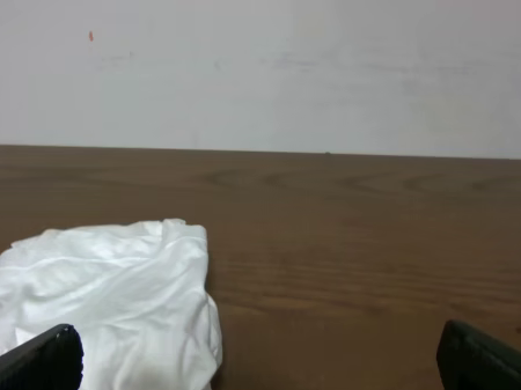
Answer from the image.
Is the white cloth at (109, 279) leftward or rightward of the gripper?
left
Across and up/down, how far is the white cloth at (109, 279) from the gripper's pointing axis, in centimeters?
11.0 left and 10.3 down
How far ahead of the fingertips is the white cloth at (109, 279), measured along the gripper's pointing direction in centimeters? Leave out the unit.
16.3
